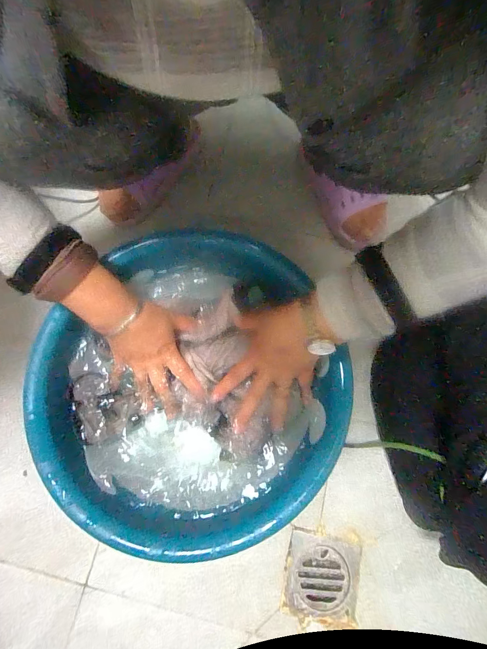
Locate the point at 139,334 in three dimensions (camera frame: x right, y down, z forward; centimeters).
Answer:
(-12.7, 1.2, 39.7)

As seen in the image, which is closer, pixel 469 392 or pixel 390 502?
pixel 469 392

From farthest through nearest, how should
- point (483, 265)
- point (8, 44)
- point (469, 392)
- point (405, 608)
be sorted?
point (405, 608)
point (469, 392)
point (483, 265)
point (8, 44)

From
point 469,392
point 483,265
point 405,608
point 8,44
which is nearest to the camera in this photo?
point 8,44

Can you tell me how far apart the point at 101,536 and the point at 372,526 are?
35.4 centimetres

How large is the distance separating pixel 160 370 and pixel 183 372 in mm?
31

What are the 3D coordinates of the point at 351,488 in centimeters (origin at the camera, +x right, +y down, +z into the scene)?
(15.6, 23.7, 46.7)

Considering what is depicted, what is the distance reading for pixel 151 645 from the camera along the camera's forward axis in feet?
1.38

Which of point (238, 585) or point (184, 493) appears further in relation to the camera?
point (238, 585)

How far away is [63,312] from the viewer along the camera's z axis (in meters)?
0.41

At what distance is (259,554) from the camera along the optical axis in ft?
1.48

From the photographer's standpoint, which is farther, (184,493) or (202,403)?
(202,403)

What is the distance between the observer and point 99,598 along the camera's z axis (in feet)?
1.42

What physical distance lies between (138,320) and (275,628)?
1.431 ft

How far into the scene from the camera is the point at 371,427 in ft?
1.59

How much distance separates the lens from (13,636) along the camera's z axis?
42.3cm

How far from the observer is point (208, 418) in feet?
1.38

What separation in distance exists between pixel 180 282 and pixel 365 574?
0.48 m

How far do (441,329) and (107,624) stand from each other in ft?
1.91

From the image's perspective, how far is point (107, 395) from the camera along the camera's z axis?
1.400ft

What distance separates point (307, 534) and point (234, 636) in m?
0.15

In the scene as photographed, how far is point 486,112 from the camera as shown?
0.19m

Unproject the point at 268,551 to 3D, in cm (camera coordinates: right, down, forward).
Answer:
(3.5, 31.7, 45.3)
